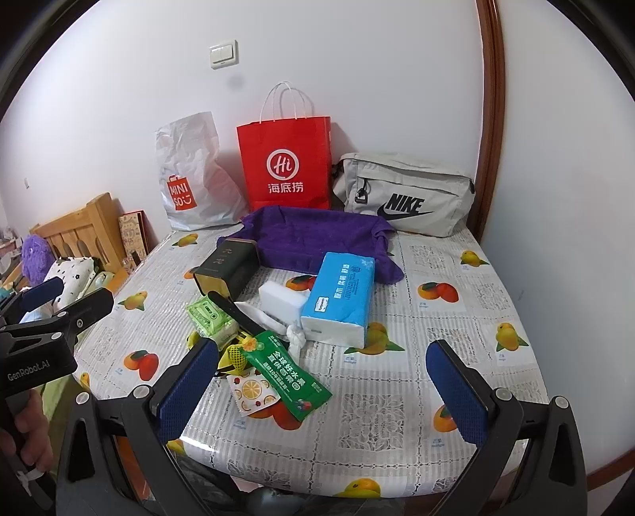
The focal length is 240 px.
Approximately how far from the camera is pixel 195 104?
57.3cm

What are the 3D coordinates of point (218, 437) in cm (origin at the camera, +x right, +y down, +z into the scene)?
(-13.1, 21.0, 23.3)

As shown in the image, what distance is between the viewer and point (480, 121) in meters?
0.549

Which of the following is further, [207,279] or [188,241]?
[188,241]

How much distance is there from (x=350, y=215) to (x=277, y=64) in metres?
0.504

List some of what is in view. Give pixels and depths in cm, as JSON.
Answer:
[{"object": "small fruit-print sachet", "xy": [254, 392], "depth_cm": 28.6}, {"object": "long green wrapper", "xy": [289, 375], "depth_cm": 29.4}, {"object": "crumpled white tissue", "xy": [295, 335], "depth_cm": 33.7}, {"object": "blue tissue pack", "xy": [339, 293], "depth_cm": 35.3}, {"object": "white sponge block", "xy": [279, 296], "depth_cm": 36.7}]

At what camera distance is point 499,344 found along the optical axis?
1.039 feet

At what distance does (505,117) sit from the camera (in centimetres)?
46.8

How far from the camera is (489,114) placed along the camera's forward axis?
49.7 centimetres

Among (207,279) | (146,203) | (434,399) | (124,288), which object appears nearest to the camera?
(434,399)

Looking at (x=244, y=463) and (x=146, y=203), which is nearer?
(x=244, y=463)

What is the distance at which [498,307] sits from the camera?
1.263ft

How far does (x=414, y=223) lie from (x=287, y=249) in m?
0.321

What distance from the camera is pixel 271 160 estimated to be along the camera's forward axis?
583 mm

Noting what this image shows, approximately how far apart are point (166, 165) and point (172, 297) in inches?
13.74

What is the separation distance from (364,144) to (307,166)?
0.669ft

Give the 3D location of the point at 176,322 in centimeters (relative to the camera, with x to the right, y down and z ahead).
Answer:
(-27.0, 9.8, 38.4)

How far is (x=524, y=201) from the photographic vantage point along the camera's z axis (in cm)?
47.1
